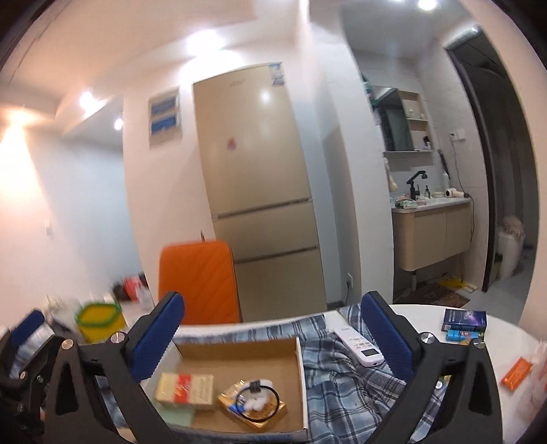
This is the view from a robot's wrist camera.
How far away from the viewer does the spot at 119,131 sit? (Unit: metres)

It's 2.180 metres away.

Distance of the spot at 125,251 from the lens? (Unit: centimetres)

268.7 centimetres.

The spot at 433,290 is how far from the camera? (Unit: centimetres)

It's about 145.4 centimetres away.

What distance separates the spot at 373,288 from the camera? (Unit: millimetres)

I'd say 1185 millimetres.

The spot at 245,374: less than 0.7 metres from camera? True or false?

true

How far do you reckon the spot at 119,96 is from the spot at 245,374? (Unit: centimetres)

I'd say 246.4 centimetres.

